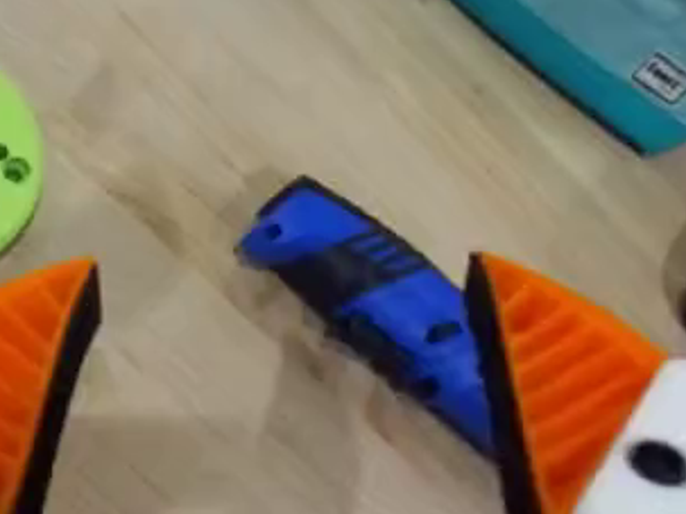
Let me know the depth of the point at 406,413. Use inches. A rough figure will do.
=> 15in
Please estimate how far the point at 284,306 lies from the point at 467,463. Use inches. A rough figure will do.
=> 4in
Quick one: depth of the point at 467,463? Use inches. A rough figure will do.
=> 15in
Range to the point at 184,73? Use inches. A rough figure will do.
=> 14in
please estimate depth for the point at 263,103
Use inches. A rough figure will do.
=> 15in
